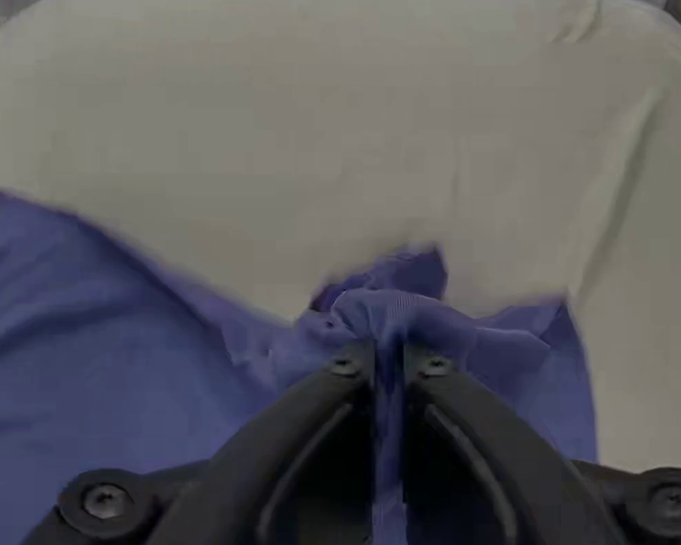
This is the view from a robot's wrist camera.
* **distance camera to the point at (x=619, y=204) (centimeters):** 28.6
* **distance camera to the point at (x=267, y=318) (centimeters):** 25.3
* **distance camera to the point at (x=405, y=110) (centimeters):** 36.9
